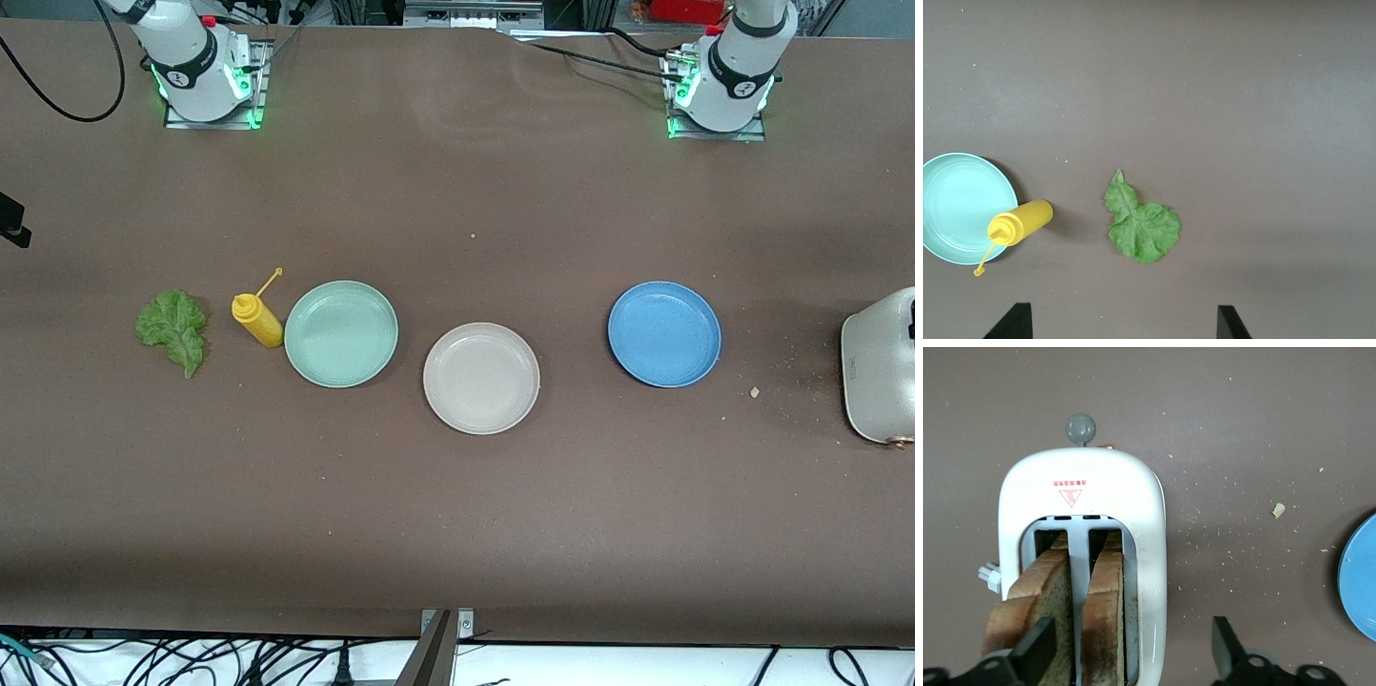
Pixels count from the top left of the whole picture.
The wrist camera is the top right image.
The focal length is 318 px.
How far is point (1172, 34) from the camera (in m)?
0.52
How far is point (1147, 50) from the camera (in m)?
0.52
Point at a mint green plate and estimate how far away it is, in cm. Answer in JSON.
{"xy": [958, 204], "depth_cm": 56.7}
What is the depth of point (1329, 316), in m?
0.57
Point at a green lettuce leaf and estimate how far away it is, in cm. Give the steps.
Pixel: (1143, 225)
Opposite edges: (1104, 198), (1169, 249)
Apparent span = √((1169 - 1104)² + (249 - 198)²) = 83 px
True span ≈ 14.6 cm
Depth = focal length · true span / apparent span = 318 · 14.6 / 83 = 55.9 cm
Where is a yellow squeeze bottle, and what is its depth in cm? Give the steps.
Pixel: (1023, 221)
Opposite edges: (995, 216), (1016, 244)
Apparent span = √((1016 - 995)² + (244 - 216)²) = 35 px
True span ≈ 4.7 cm
Depth = focal length · true span / apparent span = 318 · 4.7 / 35 = 42.7 cm
